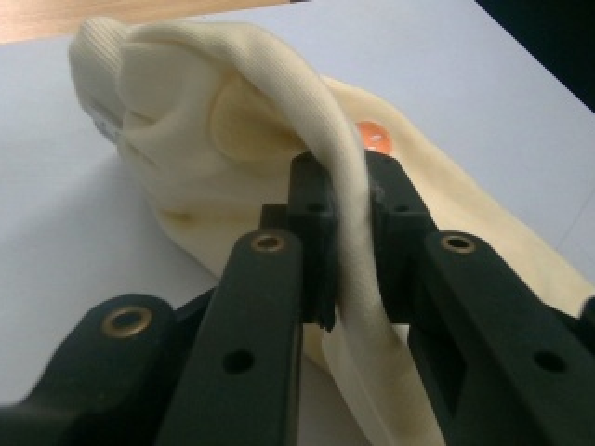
the surface at (142, 279) observed depth (centimetres):
18.7
the surface at (158, 242) farther than the surface at (12, 272) by (centimetres):
3.1
measured depth of the surface at (387, 396) (centimetres):
9.4
sensor-to-surface at (255, 329) distance (centimetres):
5.9
